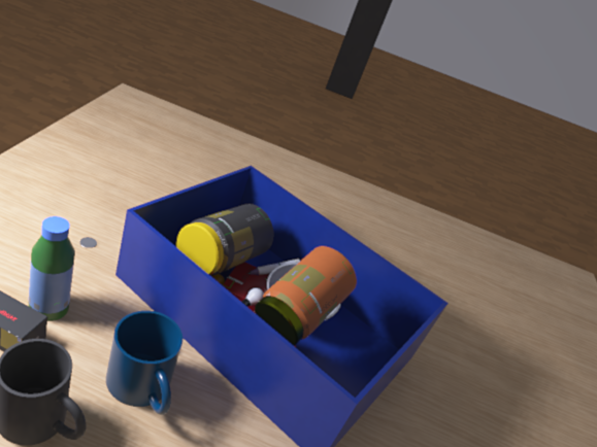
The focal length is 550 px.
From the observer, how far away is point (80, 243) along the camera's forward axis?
0.805 metres

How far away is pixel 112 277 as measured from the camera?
0.775m

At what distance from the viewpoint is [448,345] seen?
0.897m

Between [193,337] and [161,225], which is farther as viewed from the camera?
[161,225]

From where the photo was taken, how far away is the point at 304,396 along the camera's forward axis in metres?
0.625

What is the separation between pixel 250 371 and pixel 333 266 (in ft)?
0.543

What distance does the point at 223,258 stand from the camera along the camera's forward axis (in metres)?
0.751

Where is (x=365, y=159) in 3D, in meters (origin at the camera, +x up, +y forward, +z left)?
(0.343, 2.940, -0.355)

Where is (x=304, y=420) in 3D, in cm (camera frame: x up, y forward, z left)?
(-22.9, 63.8, -0.7)

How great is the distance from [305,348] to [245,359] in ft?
0.461

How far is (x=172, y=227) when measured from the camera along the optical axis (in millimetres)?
819

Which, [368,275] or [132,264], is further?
[368,275]

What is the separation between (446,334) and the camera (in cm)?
92.0

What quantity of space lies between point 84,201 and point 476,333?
2.280 feet

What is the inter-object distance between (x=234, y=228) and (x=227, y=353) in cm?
18.0

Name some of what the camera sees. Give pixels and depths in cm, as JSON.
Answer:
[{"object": "mug", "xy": [146, 345], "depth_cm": 67.5}, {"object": "jar", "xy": [227, 238], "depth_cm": 75.1}]

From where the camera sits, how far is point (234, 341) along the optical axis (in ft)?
2.192

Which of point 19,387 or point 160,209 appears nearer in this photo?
point 19,387
